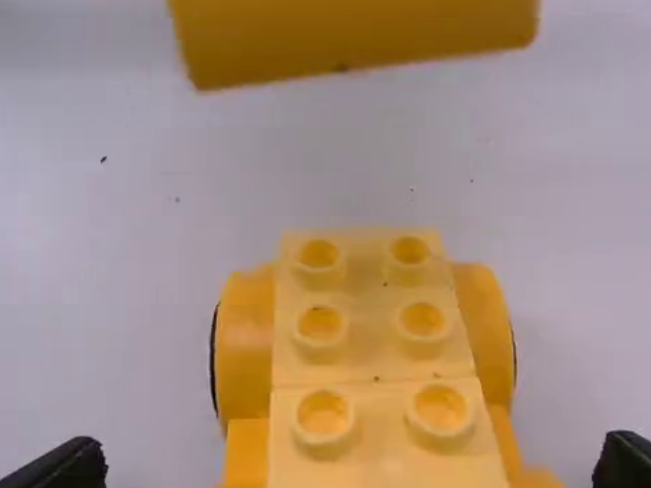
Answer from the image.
Of the pair the spot at pixel [447, 447] and the spot at pixel [240, 142], the one farther out is the spot at pixel [240, 142].
The distance from the camera to the spot at pixel [407, 405] is 2.9 inches.
The straight-line distance between the spot at pixel [553, 208] and the spot at pixel [75, 310] is 5.8 inches.
